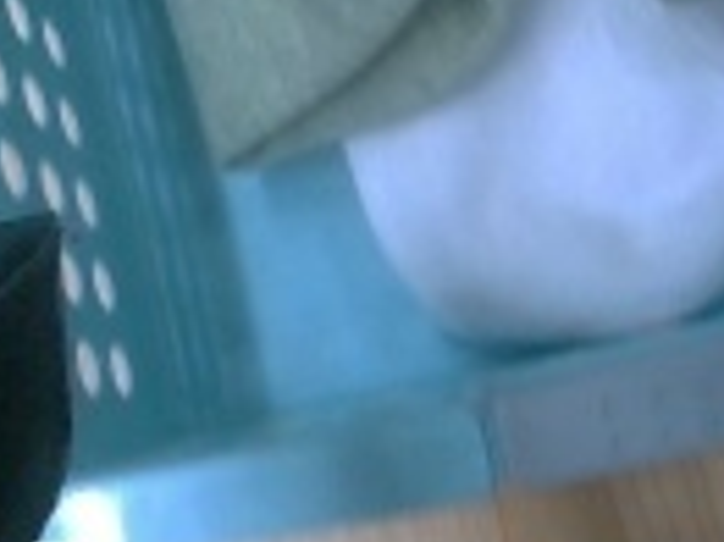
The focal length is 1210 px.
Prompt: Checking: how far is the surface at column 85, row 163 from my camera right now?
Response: 215 mm

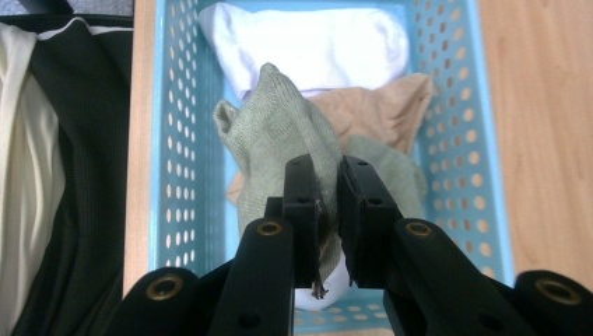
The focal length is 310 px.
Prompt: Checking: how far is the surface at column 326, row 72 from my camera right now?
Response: 262 mm

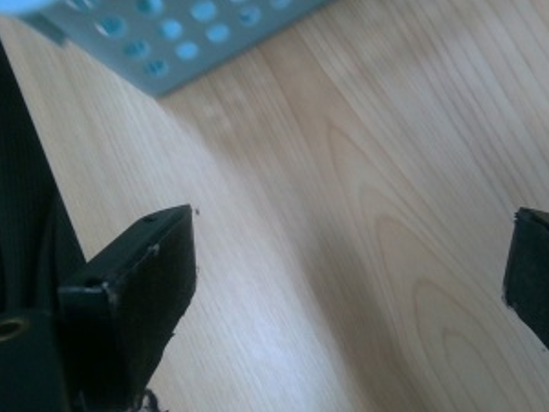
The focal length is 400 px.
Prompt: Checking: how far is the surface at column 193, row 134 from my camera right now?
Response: 187 mm

